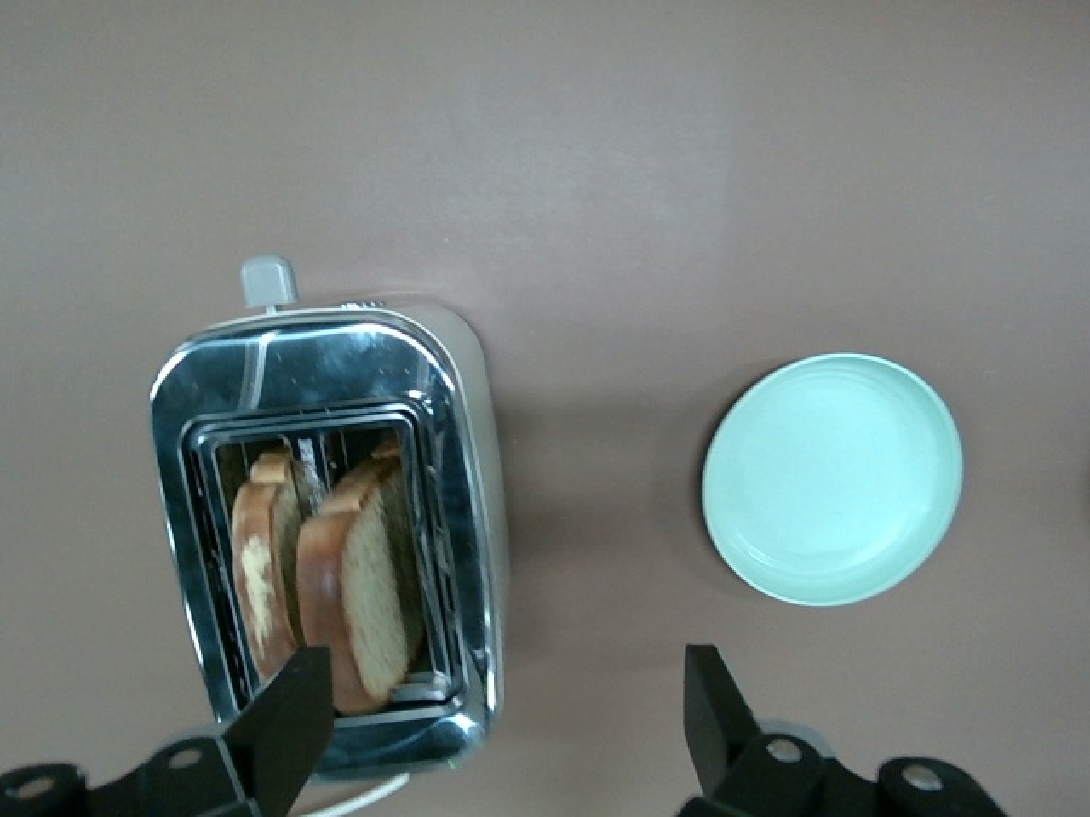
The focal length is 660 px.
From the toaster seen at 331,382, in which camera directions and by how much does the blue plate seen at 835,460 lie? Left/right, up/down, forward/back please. right by 32.2 cm, down by 5.0 cm and forward by 20.4 cm
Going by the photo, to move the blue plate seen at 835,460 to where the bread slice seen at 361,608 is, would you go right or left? left
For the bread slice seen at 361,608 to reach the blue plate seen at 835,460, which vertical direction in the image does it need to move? up
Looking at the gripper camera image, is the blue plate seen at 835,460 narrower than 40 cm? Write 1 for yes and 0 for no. 1
